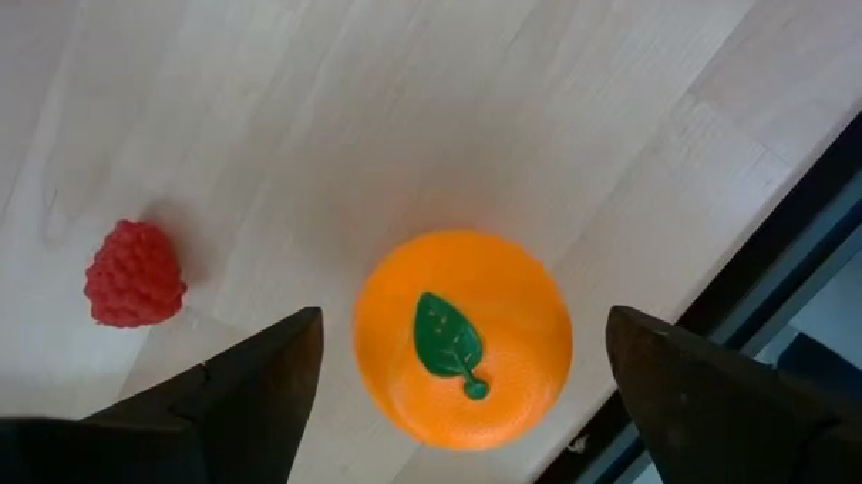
Need to align with the red berry at pixel (134, 274): what's my horizontal and vertical correction (centimeters)? Just the number. Count right and down as positive.
Answer:
[-7.8, -1.1]
What's the along-axis gap between the gripper tips and the red berry at pixel (134, 274) (centimeters)? Just the number.
Answer:
0.6
At what distance from the camera does the orange at pixel (464, 342) appear (centimeters)? Just the number.
Answer:
8.4
